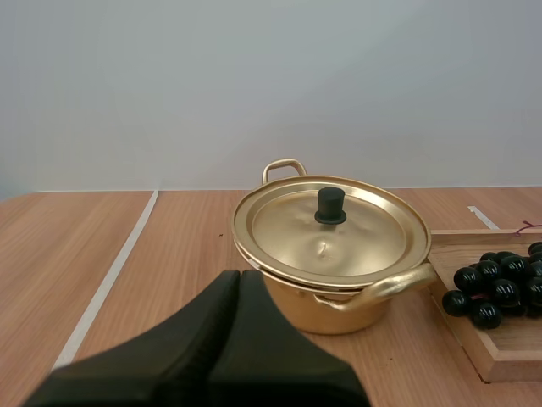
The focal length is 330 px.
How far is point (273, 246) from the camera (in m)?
0.27
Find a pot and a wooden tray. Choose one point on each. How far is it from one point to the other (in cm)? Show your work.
Pot: at (337, 246), depth ≈ 26.1 cm
Wooden tray: at (505, 354), depth ≈ 23.3 cm
Difference across the image ≈ 13.6 cm
Depth difference = 26.1 − 23.3 = 2.8 cm
Total distance = √(difference across the image² + depth difference²) = √(13.6² + 2.8²) = 13.9 cm
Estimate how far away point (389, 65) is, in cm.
42.0
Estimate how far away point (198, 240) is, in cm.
39.0
